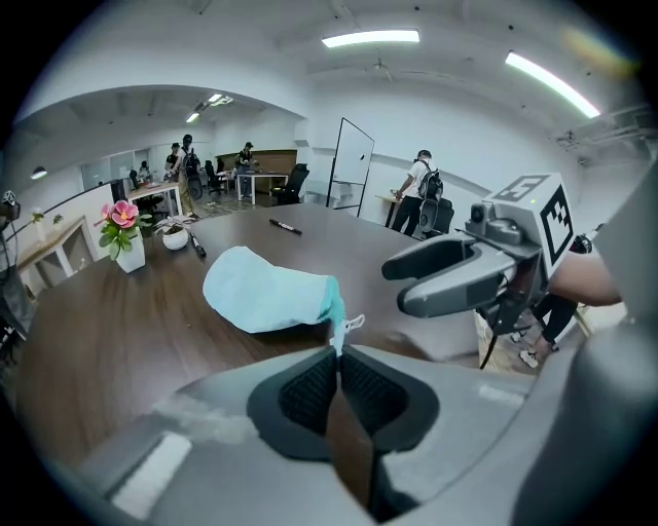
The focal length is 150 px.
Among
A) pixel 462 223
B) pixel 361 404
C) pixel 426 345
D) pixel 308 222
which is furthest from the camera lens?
pixel 462 223

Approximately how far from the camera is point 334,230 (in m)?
0.512

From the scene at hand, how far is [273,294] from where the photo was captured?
0.189 meters

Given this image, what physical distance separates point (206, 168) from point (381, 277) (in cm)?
552.9

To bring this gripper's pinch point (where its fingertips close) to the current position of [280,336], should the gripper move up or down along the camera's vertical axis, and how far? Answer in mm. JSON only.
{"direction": "down", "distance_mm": 31}

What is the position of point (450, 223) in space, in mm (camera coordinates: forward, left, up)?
(2320, -2075, 801)

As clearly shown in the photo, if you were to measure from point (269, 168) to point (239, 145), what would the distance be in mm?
1597

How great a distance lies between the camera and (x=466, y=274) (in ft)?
0.310

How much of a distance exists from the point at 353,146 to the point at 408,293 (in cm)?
258.5

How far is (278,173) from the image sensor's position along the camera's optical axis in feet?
10.718

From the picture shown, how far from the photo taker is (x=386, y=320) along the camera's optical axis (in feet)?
0.746

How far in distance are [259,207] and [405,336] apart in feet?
11.921

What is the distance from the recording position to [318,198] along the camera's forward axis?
119.93 inches

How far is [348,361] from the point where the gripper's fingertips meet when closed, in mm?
17

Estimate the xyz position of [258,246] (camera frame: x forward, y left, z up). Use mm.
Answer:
(349, 180, 54)

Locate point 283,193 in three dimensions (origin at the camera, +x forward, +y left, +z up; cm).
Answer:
(299.7, 106.0, 157.8)

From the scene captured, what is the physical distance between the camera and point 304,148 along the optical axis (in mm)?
2859

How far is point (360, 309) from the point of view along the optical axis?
0.238 m

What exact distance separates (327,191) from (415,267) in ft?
9.492

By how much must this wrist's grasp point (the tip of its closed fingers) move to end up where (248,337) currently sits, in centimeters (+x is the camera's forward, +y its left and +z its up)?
(5.6, 11.2, -3.1)

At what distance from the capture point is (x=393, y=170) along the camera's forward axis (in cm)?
241.5

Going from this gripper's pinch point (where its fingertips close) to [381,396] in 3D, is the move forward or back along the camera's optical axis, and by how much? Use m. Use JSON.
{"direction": "back", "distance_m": 0.044}

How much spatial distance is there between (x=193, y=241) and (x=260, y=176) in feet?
11.521

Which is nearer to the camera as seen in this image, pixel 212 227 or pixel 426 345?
pixel 426 345

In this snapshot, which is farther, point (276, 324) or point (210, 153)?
point (210, 153)

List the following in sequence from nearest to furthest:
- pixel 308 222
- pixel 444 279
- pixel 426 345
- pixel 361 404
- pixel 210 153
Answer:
pixel 361 404 < pixel 444 279 < pixel 426 345 < pixel 308 222 < pixel 210 153

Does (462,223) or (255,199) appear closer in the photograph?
(462,223)
